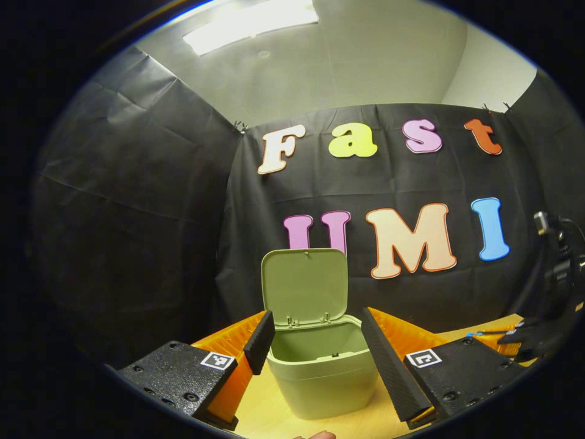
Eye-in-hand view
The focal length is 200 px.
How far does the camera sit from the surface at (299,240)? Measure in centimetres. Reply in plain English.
From the lens, the surface at (299,240) is about 80.4 cm away.
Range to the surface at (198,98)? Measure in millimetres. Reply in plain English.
The distance from the camera to the surface at (198,98) is 707 mm.
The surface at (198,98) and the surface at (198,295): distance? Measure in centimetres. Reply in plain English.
The surface at (198,98) and the surface at (198,295) are 103.8 cm apart.
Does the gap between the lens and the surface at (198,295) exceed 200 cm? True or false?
False
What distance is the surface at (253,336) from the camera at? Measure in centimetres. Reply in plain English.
The surface at (253,336) is at a depth of 10.1 cm.
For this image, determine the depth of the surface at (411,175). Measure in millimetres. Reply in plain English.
Seen from the camera, the surface at (411,175) lies at a depth of 660 mm.
